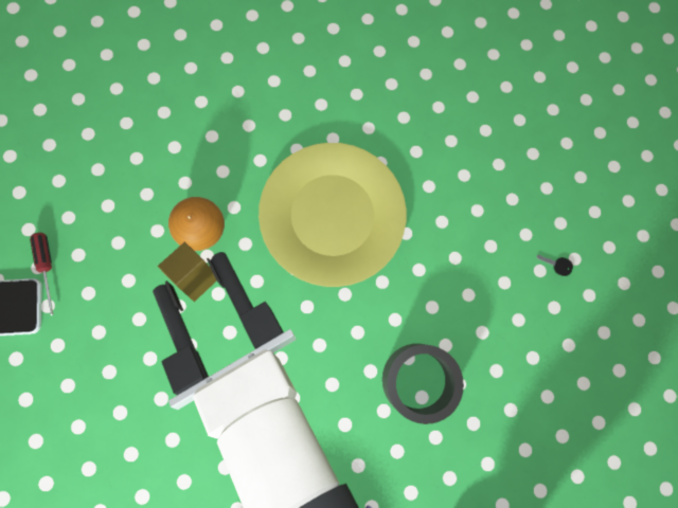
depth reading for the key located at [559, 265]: 702 millimetres
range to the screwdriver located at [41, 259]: 653 millimetres
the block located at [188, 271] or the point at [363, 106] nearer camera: the block located at [188, 271]
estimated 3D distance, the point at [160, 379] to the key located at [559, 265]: 580 millimetres
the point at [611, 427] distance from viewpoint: 675 millimetres
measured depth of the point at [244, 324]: 368 millimetres
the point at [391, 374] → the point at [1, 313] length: 523 millimetres
